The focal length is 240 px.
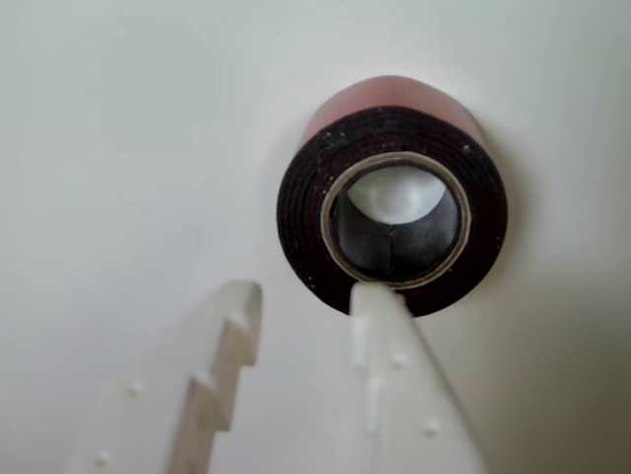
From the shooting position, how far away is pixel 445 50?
120mm

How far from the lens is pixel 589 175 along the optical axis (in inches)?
4.97

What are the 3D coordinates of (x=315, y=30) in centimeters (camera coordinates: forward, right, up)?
(12.3, 0.4, 10.5)

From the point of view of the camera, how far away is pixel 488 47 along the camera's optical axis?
0.12 metres

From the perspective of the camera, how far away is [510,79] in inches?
4.73

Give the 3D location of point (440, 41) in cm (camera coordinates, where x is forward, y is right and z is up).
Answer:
(11.9, 6.5, 9.7)

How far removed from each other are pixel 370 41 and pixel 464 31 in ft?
0.15

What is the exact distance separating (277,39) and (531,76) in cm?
13.0

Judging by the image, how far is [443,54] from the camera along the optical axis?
0.12 meters

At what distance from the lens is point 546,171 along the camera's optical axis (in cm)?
12.8

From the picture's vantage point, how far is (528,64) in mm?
118

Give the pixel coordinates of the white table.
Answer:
(119, 147)

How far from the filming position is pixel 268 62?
0.418 feet
